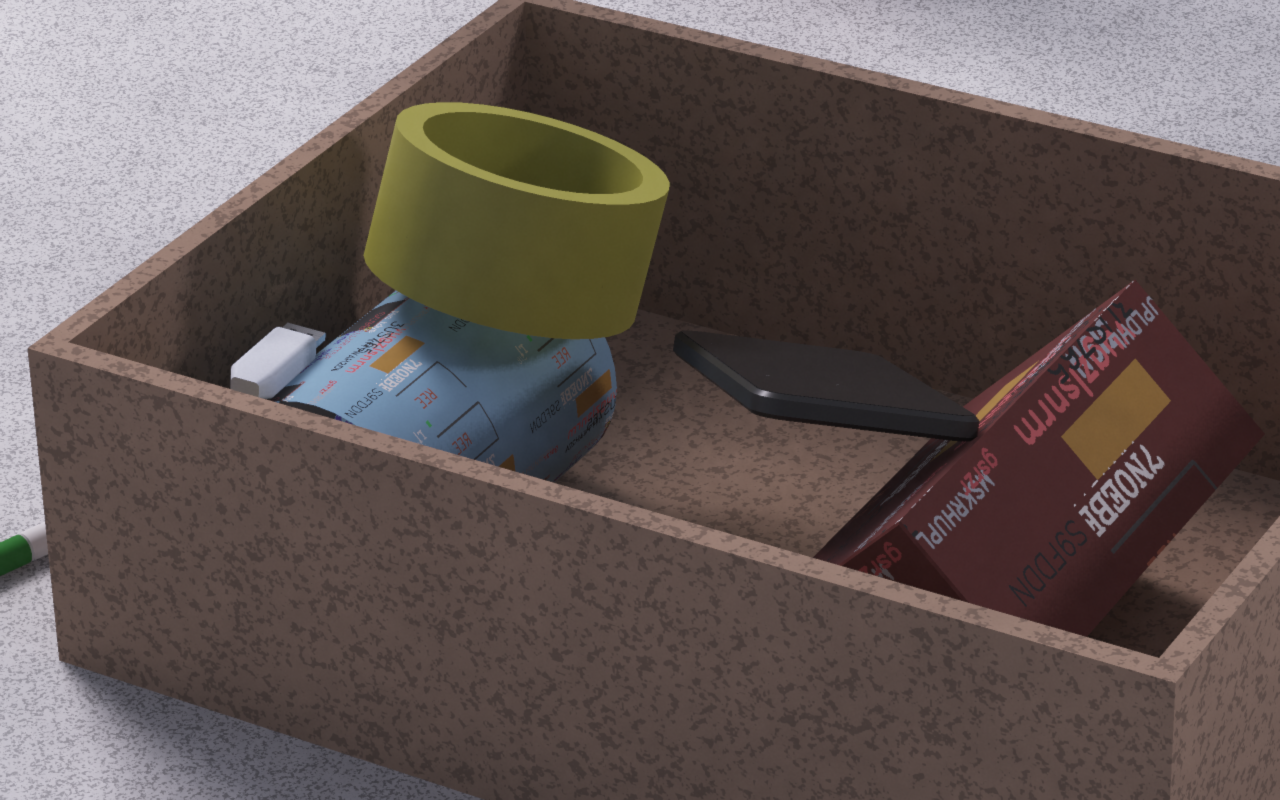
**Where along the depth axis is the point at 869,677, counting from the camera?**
136 cm

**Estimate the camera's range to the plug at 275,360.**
152 cm

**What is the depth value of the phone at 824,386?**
145 cm

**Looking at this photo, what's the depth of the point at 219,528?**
147 cm

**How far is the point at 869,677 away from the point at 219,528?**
23 cm

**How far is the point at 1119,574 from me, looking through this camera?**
143 cm

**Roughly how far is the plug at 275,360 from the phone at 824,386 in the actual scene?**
19 cm

